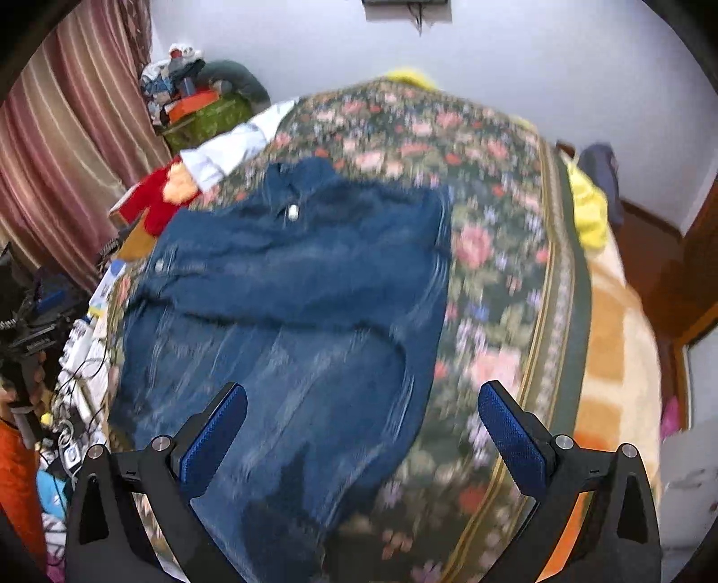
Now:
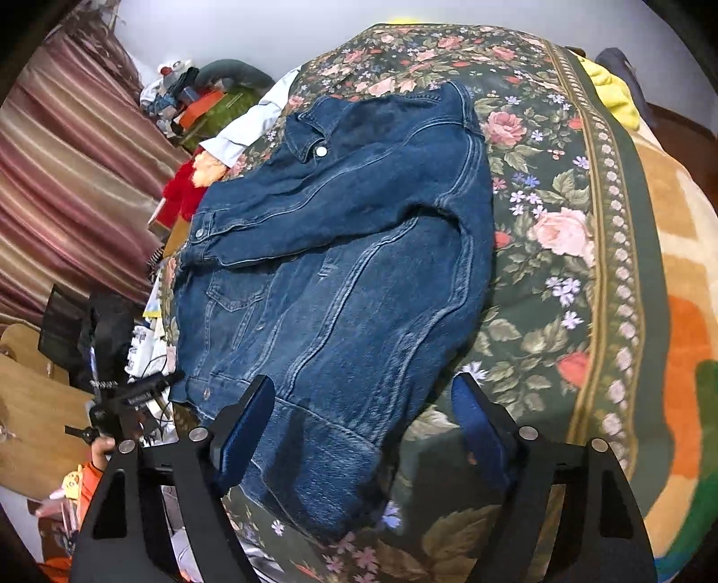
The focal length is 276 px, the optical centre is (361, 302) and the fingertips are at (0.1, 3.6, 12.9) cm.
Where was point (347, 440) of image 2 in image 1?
[299, 538]
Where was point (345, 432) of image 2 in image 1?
[298, 532]
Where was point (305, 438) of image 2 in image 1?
[266, 527]
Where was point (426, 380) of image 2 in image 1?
[357, 504]
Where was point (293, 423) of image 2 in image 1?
[251, 511]
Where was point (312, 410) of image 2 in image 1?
[267, 503]
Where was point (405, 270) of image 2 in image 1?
[351, 392]
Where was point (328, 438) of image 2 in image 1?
[285, 534]
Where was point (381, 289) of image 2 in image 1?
[328, 405]
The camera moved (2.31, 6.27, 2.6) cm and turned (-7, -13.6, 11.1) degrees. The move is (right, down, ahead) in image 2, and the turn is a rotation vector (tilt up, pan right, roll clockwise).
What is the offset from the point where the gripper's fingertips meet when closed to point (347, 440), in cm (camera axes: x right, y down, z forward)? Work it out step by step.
Match in image 1: (299, 538)
Lens distortion: too large to triangulate
Depth by eye ≈ 11.5 cm
Right of the camera ≈ -0.7 cm
Down from the camera ≈ 6.3 cm
Offset = (right, down, depth) − fingertips = (-0.7, 6.3, 11.5) − (0.1, 3.6, 12.9) = (-0.8, 2.7, -1.4) cm
Between the fingers? no
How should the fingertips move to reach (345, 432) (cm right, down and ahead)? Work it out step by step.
Match in image 1: (298, 532)
Lens distortion: too large to triangulate
Depth by eye ≈ 11.8 cm
Right of the camera ≈ -0.8 cm
Down from the camera ≈ 6.1 cm
Offset = (right, down, depth) − fingertips = (-0.8, 6.1, 11.8) − (0.1, 3.6, 12.9) = (-0.9, 2.5, -1.1) cm
Between the fingers? no
